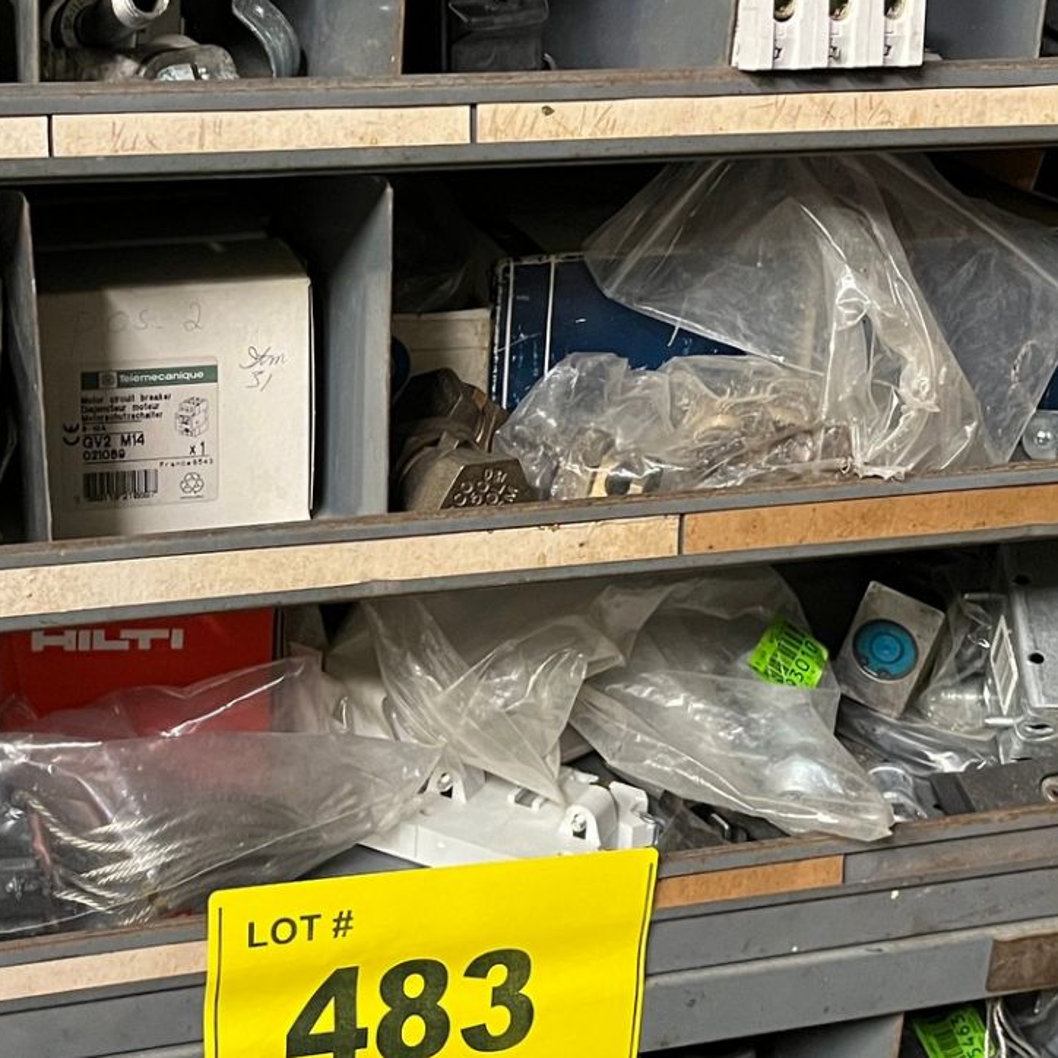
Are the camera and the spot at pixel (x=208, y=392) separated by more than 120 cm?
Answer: No
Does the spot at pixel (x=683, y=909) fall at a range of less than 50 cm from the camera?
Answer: No
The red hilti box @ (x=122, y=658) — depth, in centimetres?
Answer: From where the picture was taken, the red hilti box @ (x=122, y=658) is about 85.1 cm away.
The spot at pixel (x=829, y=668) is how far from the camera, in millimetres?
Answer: The depth of the spot at pixel (x=829, y=668) is 920 mm.
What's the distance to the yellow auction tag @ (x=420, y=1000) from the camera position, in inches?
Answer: From the lens, the yellow auction tag @ (x=420, y=1000) is about 32.9 in away.
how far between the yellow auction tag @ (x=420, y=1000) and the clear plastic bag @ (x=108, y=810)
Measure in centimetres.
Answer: The Euclidean distance from the yellow auction tag @ (x=420, y=1000) to the clear plastic bag @ (x=108, y=810) measures 12.7 cm.
